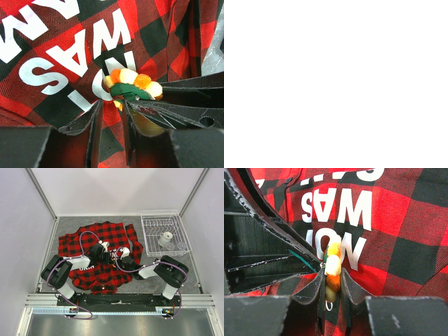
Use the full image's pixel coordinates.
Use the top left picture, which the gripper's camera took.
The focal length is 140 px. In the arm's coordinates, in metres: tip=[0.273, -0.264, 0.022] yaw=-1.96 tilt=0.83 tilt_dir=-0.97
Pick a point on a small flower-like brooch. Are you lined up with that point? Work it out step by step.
Small flower-like brooch: pixel (132, 82)
Spot straight below the gripper: (112, 101)
Offset right in the picture ≈ 0.009 m
Offset up in the picture ≈ 0.024 m
Picture right, in the arm's axes = (cos(yaw), sin(yaw)) = (cos(-1.96), sin(-1.96)) = (-0.379, -0.925)
Picture up, in the arm's axes = (-sin(yaw), cos(yaw)) = (0.925, -0.379)
Move = offset right × picture right + offset up × picture up = 0.009 × (-0.379, -0.925) + 0.024 × (0.925, -0.379) = (0.019, -0.017) m
Goal = tip + move = (0.273, -0.264) + (0.019, -0.017) = (0.292, -0.281) m
Distance to move = √(0.019² + (-0.017)²) = 0.025 m
Lined up (within 0.02 m)? 0.025 ≥ 0.02, so no
